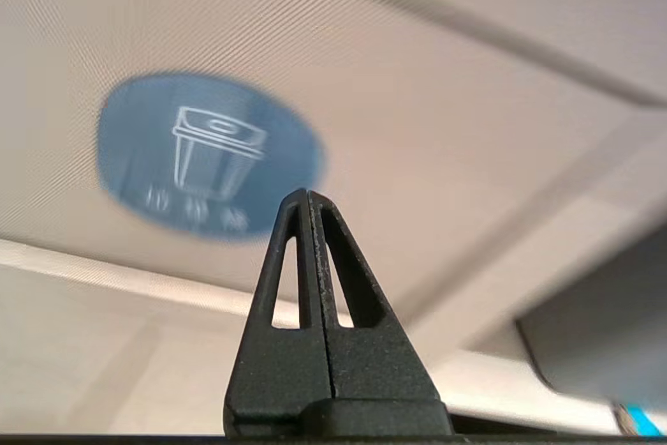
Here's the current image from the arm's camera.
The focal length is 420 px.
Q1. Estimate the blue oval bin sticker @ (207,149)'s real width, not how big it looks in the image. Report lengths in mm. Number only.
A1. 95

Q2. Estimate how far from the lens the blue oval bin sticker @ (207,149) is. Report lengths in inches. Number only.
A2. 7.0

